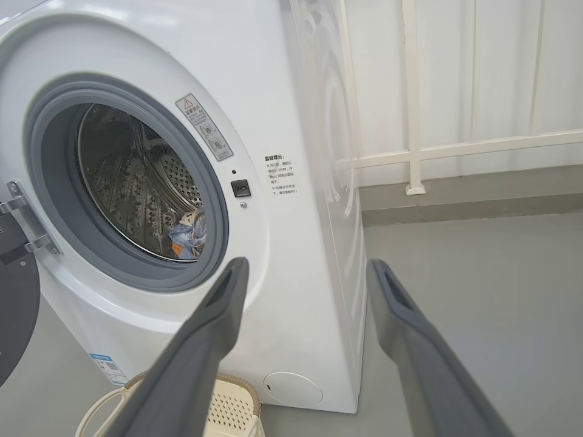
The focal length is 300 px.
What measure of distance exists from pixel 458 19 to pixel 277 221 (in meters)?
0.96

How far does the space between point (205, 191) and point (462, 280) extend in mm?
741

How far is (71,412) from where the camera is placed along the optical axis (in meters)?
0.68

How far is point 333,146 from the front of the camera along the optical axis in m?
0.45

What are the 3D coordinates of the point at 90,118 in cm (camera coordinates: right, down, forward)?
(-33.3, -16.6, 49.0)

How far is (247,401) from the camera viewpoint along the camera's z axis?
1.538 ft

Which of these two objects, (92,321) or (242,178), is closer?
(242,178)

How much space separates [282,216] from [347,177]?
0.838ft

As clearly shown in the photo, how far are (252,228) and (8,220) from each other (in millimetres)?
403

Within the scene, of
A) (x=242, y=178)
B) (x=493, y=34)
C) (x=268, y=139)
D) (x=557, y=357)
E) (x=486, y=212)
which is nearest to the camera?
(x=268, y=139)

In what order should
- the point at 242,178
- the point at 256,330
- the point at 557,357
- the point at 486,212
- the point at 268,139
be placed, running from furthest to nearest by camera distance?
1. the point at 486,212
2. the point at 557,357
3. the point at 256,330
4. the point at 242,178
5. the point at 268,139

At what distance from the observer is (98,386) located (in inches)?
28.90

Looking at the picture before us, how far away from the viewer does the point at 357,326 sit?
57.6cm

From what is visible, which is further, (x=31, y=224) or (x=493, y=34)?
(x=493, y=34)

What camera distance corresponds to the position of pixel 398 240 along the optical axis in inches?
41.35

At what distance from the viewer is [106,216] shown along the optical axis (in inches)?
22.08

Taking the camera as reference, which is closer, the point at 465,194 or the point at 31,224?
the point at 31,224

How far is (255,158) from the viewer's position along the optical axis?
33.2 cm

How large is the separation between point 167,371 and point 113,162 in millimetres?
709

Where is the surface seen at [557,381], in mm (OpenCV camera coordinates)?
(479, 294, 498)

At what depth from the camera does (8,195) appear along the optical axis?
18.89 inches

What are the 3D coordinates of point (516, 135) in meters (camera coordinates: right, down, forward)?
(0.784, -0.288, 0.987)

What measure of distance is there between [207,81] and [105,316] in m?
0.49
